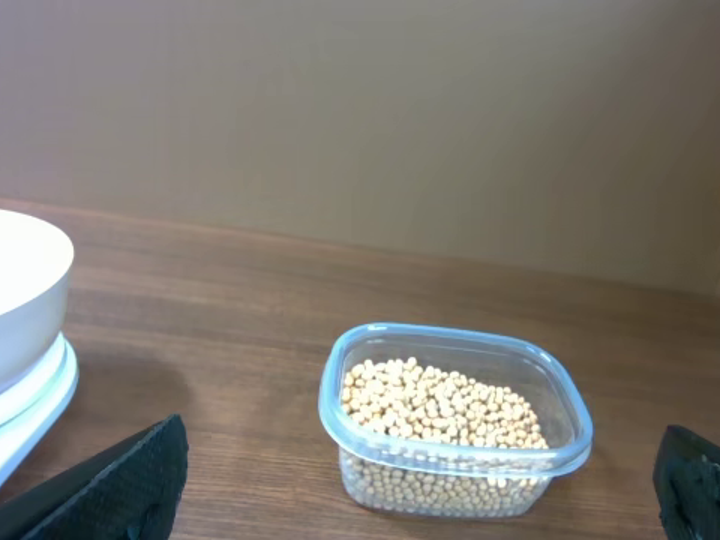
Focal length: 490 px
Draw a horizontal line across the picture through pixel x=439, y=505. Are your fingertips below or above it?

The fingertips appear above pixel x=439, y=505 in the picture.

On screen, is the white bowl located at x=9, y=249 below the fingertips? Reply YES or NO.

NO.

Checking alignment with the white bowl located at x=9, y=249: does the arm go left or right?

Looks like left.

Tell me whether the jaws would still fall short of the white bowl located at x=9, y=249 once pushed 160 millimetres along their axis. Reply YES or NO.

YES

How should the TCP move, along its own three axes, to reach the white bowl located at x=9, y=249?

It's 278 millimetres left, 51 millimetres down and 225 millimetres forward.

